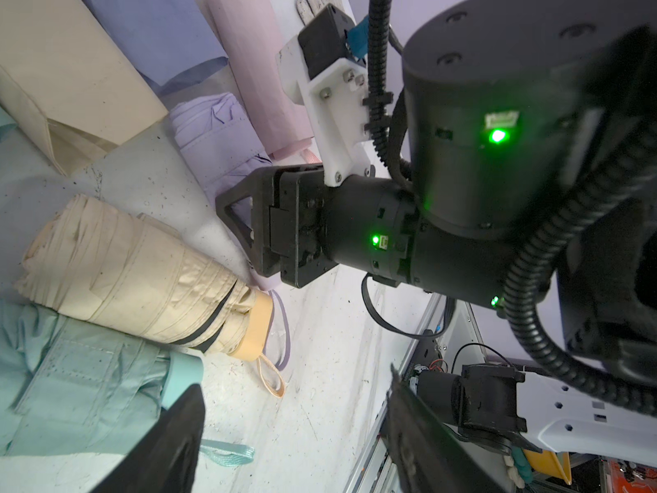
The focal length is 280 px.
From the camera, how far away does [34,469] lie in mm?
136

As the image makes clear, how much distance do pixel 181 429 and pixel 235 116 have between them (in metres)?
0.209

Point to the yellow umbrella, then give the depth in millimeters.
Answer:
(136, 273), 147 millimeters

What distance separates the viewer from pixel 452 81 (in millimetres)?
75

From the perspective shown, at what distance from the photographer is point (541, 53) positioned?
0.230 ft

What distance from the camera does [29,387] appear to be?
0.364 ft

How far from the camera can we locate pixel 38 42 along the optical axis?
5.39 inches

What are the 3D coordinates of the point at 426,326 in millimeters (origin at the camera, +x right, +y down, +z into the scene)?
(169, 132, 510)

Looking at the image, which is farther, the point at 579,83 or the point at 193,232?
the point at 193,232

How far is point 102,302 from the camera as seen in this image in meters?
0.140

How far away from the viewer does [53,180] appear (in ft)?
0.515

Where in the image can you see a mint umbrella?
(64,376)

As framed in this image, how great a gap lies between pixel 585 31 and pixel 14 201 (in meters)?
0.252

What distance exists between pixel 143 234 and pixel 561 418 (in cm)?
41.3

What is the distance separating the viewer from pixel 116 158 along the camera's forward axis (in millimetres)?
184

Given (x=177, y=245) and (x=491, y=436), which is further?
(x=491, y=436)

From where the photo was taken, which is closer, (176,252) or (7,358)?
(7,358)

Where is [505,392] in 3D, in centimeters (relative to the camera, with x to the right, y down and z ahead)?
(20.4, 16.0, 34.6)

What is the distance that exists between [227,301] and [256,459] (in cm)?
14.2
